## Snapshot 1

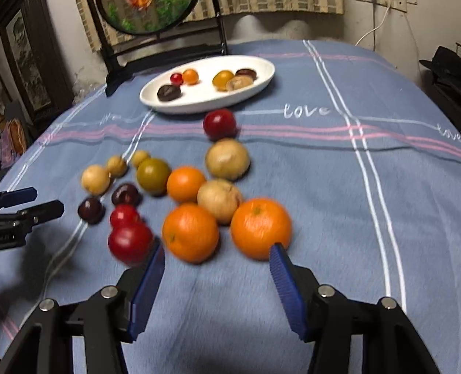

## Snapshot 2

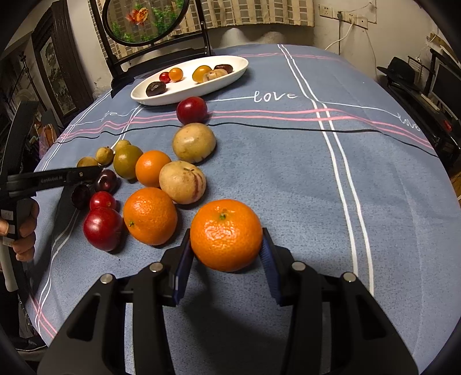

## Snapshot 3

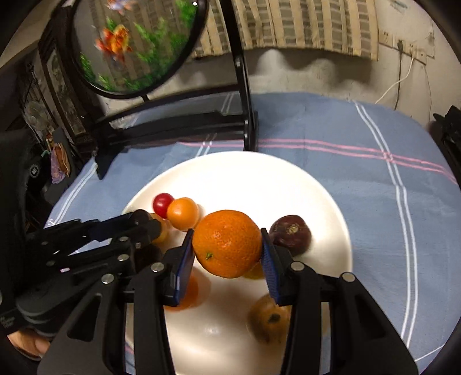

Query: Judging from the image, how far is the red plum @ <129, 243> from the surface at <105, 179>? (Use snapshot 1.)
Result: Approx. 128 millimeters.
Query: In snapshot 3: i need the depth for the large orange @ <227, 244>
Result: Approx. 91 millimeters.
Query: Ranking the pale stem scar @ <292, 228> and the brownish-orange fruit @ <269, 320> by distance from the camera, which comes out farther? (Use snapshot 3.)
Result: The pale stem scar.
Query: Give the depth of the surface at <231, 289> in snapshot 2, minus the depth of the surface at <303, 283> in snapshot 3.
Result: 43 millimeters.
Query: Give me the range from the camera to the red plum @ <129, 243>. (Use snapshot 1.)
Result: Approx. 157 millimeters.
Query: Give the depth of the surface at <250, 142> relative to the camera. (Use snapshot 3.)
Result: Approx. 235 millimeters.
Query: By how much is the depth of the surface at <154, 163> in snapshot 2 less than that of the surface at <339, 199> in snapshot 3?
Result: 25 millimeters.
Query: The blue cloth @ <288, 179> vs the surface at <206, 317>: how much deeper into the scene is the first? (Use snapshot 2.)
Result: Approx. 55 millimeters.
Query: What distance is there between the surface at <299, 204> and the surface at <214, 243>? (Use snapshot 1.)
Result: Approx. 85 millimeters.
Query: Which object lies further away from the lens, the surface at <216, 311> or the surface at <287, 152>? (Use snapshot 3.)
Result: The surface at <287, 152>.
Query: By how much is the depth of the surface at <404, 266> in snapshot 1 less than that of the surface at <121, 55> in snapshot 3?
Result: 57 millimeters.
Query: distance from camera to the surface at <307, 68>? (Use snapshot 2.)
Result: Approx. 294 millimeters.
